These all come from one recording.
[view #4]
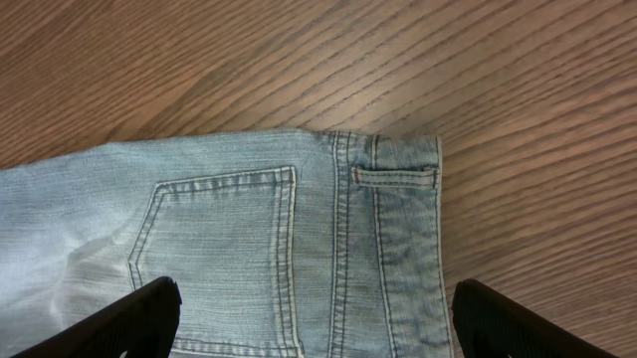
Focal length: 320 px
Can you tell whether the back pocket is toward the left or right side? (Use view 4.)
left
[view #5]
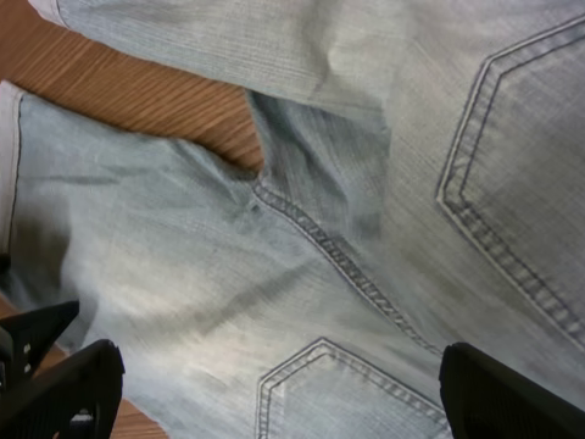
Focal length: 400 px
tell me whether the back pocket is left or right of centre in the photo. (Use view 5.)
right
